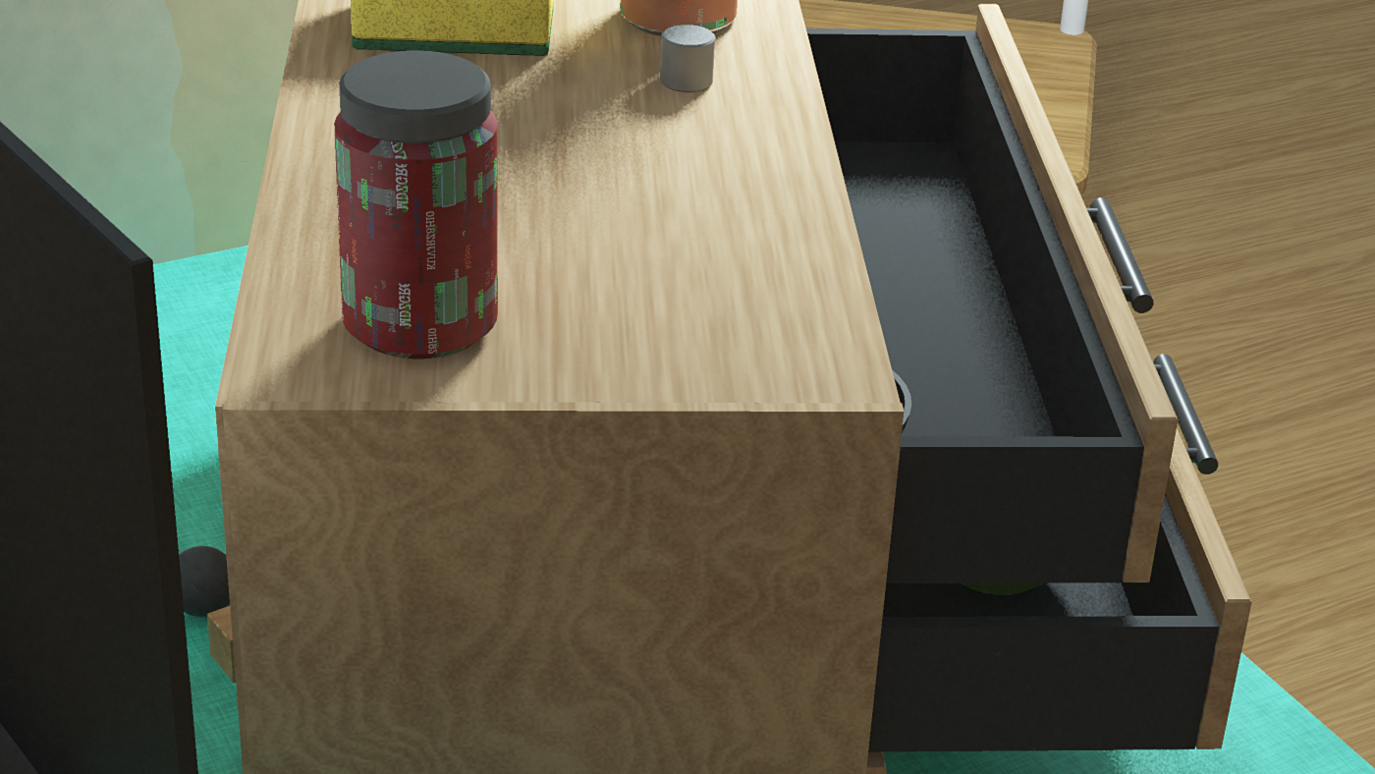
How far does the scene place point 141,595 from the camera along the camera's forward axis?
91.3 centimetres

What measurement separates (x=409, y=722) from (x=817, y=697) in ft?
0.60

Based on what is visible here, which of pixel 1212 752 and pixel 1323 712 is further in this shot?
pixel 1323 712

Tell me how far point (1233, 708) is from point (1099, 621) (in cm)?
26.6

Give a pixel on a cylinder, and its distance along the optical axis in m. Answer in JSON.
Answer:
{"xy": [687, 58], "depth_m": 1.243}

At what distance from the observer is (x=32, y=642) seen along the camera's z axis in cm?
105.5

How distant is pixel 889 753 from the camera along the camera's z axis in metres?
1.26

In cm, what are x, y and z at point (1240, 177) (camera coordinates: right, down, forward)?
(81.1, -30.7, 348.1)

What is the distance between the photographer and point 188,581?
4.317 feet

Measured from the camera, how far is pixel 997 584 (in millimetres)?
1182

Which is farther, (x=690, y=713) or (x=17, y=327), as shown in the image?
(x=690, y=713)

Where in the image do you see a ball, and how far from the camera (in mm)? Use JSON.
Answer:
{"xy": [203, 580], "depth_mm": 1316}

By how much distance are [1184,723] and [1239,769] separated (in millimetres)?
175

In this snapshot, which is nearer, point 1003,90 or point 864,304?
point 864,304

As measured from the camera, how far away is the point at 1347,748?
1283 mm

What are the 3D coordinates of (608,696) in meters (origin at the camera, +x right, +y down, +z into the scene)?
(-0.035, 0.139, 1.064)

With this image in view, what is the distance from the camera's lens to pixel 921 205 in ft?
4.46

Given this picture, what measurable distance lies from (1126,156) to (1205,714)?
250.5 centimetres

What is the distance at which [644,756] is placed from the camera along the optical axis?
1.08 meters
